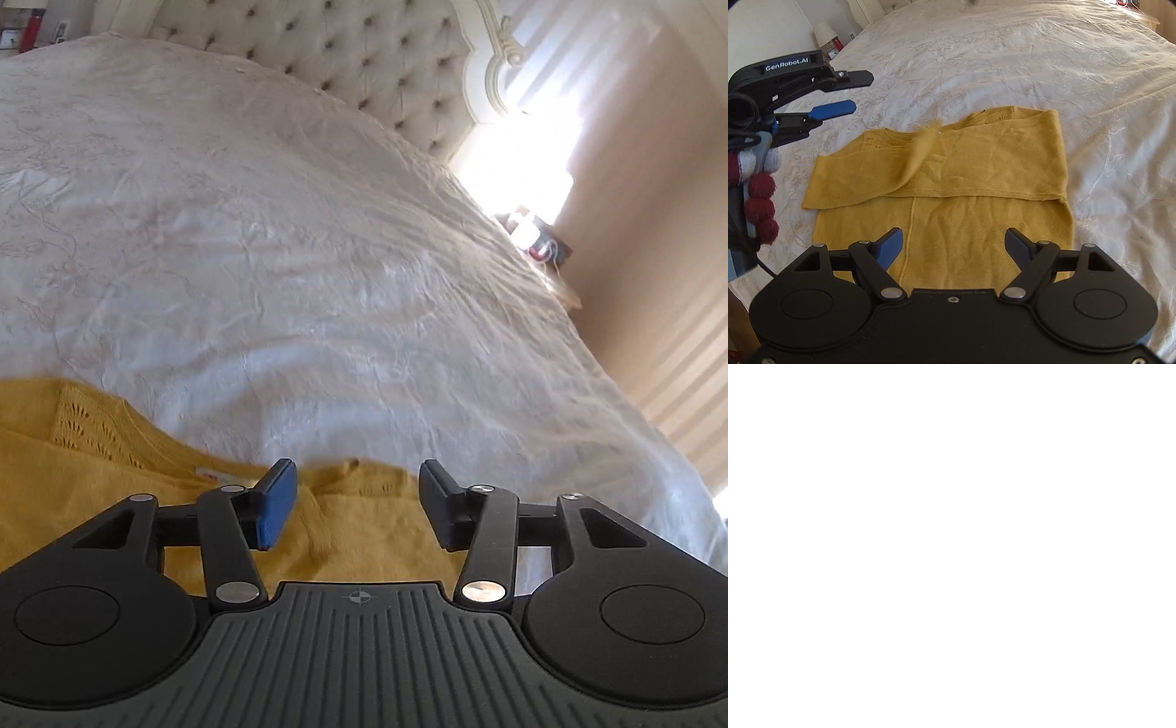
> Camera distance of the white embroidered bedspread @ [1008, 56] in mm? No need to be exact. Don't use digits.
Four hundred eighteen millimetres.
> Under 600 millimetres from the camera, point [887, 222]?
Yes.
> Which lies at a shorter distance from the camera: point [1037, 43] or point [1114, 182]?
Point [1114, 182].
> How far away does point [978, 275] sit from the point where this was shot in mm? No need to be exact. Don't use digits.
One hundred ninety-nine millimetres.
